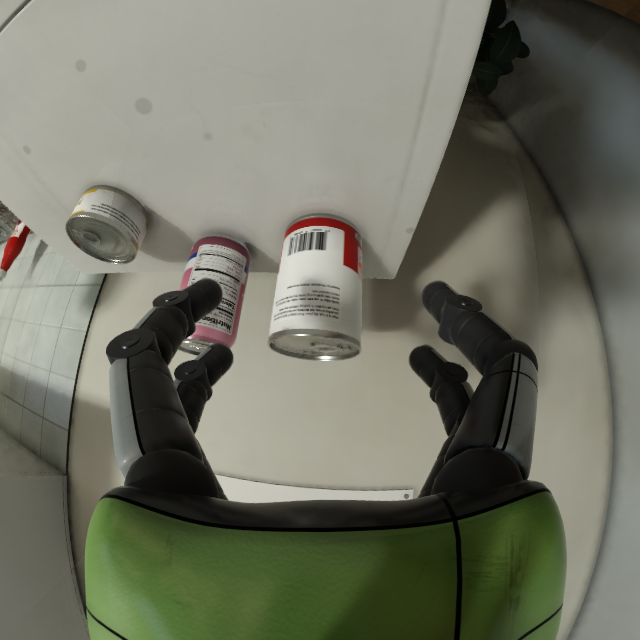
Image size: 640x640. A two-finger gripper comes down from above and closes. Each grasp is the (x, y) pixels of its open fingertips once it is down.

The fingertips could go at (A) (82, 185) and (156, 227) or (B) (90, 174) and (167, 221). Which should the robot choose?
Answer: A

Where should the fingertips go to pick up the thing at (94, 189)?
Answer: [[80, 187], [153, 228]]

